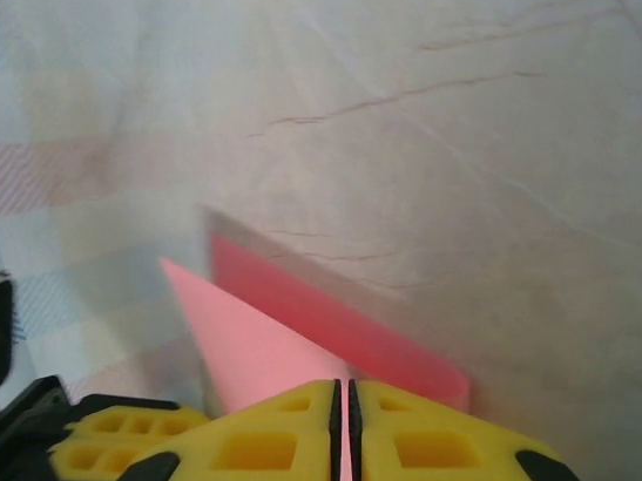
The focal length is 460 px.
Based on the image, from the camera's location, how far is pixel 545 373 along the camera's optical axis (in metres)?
0.075

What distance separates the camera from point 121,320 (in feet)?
0.815

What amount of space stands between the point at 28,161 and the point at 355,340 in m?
0.295

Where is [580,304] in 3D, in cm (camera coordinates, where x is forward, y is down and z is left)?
(6.7, 1.0, -3.9)

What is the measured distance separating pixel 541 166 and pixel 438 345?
4.1cm

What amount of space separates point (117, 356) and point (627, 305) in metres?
0.272

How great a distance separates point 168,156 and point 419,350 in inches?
4.18

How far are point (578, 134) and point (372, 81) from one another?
3.8 centimetres

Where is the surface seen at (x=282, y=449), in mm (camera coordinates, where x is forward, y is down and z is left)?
(69, 31, 6)

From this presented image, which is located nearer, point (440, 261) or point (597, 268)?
point (597, 268)

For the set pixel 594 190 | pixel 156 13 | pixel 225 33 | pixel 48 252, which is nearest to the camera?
pixel 594 190

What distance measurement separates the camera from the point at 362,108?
0.288ft

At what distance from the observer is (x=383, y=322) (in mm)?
100

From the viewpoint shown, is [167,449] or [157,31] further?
[157,31]

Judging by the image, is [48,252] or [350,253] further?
[48,252]

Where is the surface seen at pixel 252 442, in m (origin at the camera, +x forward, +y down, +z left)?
(0.070, 0.031, 0.010)

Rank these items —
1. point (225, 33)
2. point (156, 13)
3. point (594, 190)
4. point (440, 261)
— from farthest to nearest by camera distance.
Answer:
point (156, 13) → point (225, 33) → point (440, 261) → point (594, 190)

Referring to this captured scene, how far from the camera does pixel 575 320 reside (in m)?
0.068

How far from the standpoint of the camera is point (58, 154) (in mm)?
253

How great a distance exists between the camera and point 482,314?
8.0cm

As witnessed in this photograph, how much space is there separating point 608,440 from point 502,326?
0.074 feet

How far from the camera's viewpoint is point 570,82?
60 millimetres

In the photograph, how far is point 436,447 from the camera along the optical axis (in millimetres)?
69
